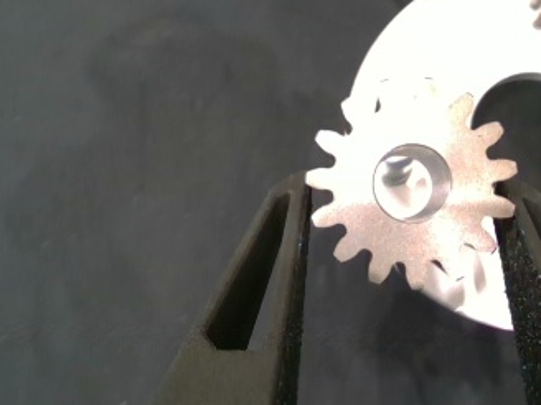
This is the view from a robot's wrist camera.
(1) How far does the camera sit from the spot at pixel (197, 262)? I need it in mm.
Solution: 204 millimetres
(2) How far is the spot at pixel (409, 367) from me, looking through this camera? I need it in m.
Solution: 0.189 metres
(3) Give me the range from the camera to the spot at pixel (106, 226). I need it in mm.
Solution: 210 millimetres
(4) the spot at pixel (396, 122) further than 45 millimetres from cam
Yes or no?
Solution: yes
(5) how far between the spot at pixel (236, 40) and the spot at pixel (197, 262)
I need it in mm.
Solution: 88 millimetres
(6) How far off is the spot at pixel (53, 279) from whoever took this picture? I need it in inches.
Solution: 8.3 inches
